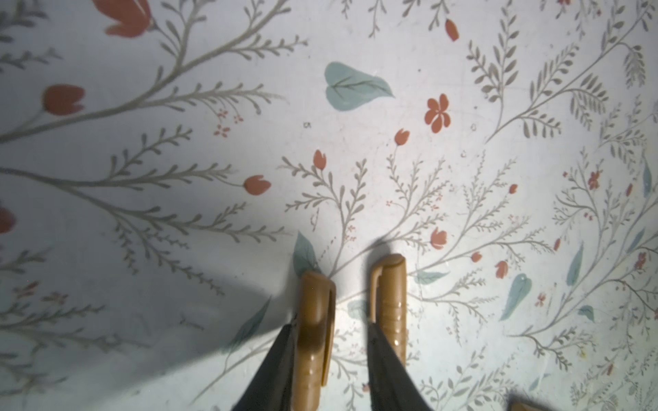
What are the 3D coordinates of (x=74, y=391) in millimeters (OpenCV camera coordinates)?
(-89, 61, 81)

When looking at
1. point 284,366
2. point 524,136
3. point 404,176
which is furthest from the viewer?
point 524,136

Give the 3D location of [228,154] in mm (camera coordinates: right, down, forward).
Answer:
(-38, -18, 86)

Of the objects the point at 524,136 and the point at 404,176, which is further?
the point at 524,136

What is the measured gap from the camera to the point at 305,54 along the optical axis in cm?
9.0

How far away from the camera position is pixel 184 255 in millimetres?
86

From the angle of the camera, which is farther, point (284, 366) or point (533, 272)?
point (533, 272)

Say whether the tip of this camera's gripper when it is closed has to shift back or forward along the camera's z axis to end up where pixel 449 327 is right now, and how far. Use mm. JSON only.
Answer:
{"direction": "forward", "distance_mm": 39}

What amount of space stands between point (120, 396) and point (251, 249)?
0.225ft

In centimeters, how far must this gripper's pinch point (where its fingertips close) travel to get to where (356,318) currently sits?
2.3

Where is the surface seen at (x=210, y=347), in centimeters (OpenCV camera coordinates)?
(-4.8, 5.4, 9.3)

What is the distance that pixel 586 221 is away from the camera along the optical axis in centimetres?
16.2

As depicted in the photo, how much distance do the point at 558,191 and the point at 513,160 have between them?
0.048m

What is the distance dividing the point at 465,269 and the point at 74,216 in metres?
0.174

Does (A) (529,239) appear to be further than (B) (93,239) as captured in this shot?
Yes

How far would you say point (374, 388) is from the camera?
0.082 meters

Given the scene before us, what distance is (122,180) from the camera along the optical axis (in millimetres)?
77

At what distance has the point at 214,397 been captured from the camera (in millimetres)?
97

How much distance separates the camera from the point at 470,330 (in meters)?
0.140

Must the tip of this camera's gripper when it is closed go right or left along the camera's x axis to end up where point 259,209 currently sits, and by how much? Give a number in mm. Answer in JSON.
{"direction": "left", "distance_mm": 28}

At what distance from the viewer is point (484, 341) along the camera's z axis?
145mm

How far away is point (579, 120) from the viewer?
0.146 m

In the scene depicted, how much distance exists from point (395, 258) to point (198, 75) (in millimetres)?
104

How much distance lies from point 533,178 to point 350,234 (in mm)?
122

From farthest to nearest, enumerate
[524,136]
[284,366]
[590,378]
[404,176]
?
[590,378] → [524,136] → [404,176] → [284,366]

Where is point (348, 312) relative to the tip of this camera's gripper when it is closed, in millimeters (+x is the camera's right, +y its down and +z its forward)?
(9, -2, 16)
